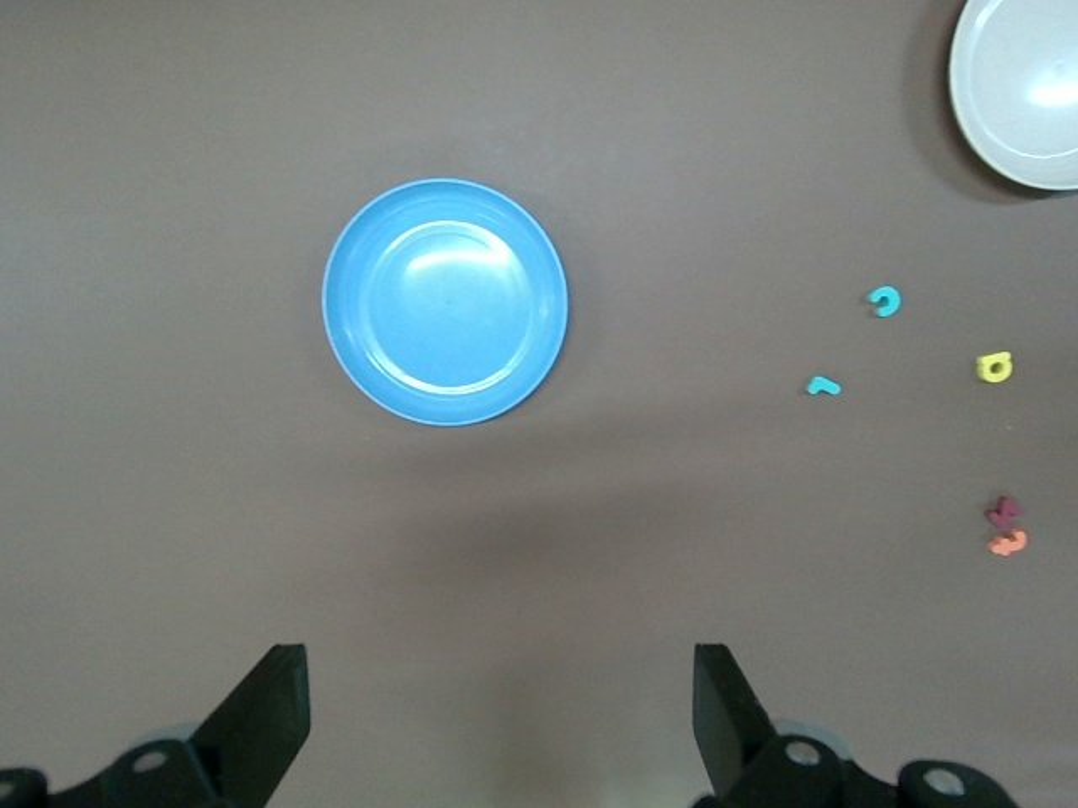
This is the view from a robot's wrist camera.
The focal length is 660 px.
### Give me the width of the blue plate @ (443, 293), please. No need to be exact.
Looks like 20 cm.

